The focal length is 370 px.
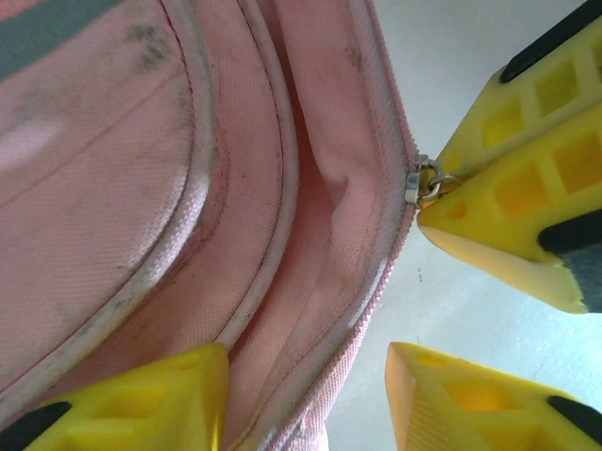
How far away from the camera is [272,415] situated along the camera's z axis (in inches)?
3.09

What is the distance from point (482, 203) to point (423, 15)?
155 mm

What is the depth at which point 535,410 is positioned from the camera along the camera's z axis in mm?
60

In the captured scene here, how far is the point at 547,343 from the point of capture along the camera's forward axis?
197mm

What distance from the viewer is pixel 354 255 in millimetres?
90

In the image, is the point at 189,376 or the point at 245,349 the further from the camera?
the point at 245,349

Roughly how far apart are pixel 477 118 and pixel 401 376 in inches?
2.44

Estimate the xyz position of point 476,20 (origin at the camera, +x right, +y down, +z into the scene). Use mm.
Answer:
(94, -110, 196)

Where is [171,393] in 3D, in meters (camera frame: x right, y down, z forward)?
(-0.024, 0.031, 0.068)

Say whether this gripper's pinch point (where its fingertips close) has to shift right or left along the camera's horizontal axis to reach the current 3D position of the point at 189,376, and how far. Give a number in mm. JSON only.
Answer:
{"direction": "left", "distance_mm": 24}

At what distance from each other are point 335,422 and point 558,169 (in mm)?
150

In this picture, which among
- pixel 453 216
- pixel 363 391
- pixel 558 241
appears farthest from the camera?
pixel 363 391

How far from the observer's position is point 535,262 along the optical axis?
0.065m

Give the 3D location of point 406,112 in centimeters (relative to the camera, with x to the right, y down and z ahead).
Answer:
(5.3, -5.7, 18.6)

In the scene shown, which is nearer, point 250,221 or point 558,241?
point 558,241

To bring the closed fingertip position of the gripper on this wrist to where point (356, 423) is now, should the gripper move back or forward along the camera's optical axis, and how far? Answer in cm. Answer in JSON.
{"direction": "forward", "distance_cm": 8.0}

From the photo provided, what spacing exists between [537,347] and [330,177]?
0.559ft

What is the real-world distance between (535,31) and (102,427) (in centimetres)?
25.8

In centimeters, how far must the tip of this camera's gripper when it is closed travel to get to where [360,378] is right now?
9.4

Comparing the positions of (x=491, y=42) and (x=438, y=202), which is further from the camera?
(x=491, y=42)

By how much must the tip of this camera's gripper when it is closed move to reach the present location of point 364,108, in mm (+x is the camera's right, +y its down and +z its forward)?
(15, -65, 1)

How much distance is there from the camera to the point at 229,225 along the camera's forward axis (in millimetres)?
107

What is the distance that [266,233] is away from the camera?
0.108 meters

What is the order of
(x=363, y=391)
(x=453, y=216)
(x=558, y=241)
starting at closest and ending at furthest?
(x=558, y=241)
(x=453, y=216)
(x=363, y=391)

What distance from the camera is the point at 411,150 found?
0.090 meters

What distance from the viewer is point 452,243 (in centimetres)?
8.7
